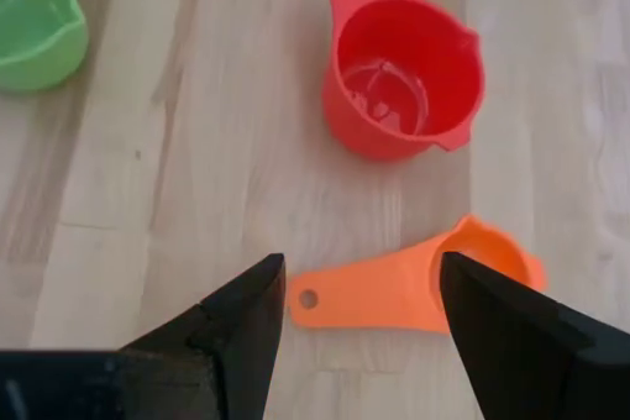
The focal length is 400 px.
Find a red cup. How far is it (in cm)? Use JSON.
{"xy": [404, 72], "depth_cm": 25.6}
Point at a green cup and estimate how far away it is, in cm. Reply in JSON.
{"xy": [6, 26], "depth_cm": 21.4}
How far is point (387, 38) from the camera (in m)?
0.24
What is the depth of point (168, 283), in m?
0.21
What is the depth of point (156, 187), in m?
0.22
